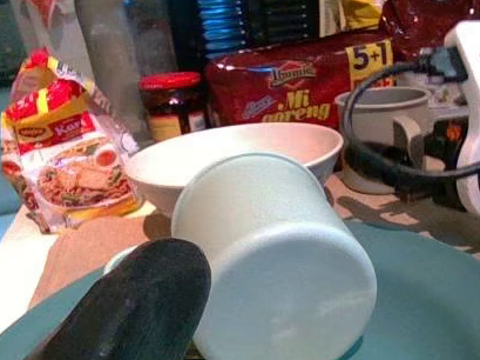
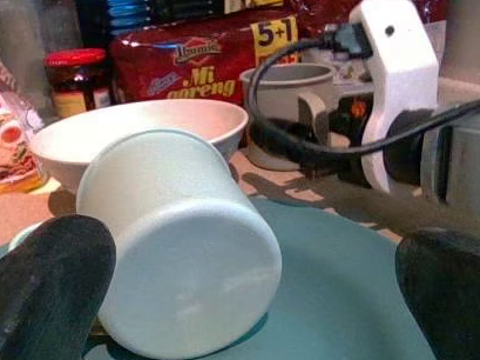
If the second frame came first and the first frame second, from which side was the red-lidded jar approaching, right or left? left
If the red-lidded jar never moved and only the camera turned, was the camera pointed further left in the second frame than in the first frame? no
